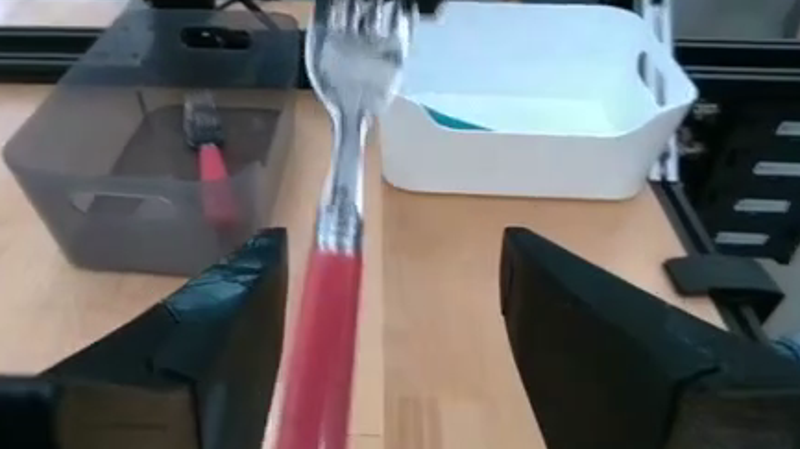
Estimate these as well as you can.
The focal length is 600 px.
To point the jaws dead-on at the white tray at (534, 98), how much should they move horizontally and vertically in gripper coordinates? Right: 5.9 inches / down: 2.5 inches.
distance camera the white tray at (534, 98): 19.2 inches.
